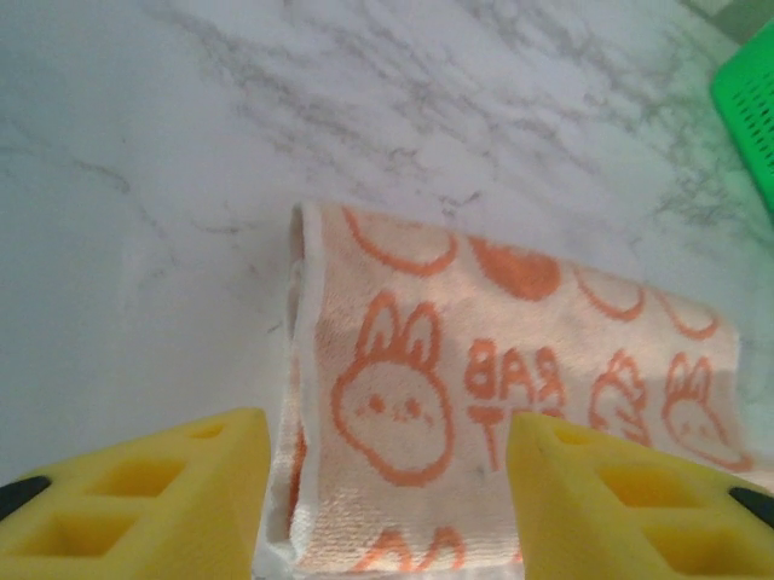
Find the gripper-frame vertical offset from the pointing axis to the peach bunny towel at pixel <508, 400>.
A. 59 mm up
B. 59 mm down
B
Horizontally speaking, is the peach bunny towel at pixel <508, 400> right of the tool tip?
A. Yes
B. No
A
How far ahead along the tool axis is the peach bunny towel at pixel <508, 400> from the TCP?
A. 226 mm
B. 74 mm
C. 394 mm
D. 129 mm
B
